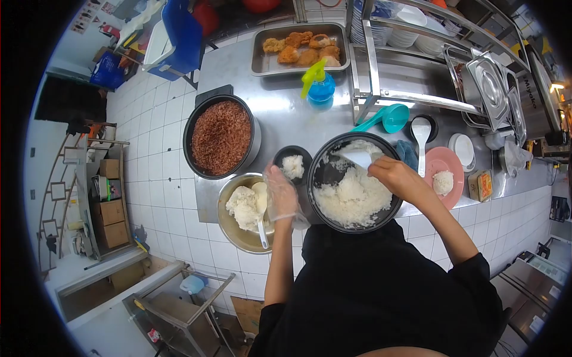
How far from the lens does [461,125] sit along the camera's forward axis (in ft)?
1.700

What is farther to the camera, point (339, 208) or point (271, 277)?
point (339, 208)

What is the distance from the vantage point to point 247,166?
0.519 m

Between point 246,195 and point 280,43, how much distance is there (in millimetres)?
513

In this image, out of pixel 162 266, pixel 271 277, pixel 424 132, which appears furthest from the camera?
pixel 162 266

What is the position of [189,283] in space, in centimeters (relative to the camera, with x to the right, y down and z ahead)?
(-112.1, 104.3, 130.6)

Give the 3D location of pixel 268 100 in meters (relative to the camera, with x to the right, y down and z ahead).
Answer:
(-0.114, -0.245, 0.540)

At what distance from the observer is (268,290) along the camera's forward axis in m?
0.350

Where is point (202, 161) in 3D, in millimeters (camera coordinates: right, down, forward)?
(-300, -48, 482)

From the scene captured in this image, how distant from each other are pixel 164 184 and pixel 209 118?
1659 mm

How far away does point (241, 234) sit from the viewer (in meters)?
0.521

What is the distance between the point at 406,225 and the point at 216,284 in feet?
6.111

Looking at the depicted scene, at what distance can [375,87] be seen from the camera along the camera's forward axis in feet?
0.935

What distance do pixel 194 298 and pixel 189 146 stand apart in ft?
6.557

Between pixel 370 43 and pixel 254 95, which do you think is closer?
pixel 370 43

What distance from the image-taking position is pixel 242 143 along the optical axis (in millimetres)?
446

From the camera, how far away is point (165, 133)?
150.2 cm

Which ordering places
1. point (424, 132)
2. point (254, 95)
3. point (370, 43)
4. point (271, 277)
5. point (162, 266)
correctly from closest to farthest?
point (370, 43) < point (271, 277) < point (424, 132) < point (254, 95) < point (162, 266)

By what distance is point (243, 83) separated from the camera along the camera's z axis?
0.539 m

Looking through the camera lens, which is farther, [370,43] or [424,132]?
[424,132]

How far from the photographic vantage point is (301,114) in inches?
21.06

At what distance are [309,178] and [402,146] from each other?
0.915ft

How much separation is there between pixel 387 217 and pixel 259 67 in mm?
585
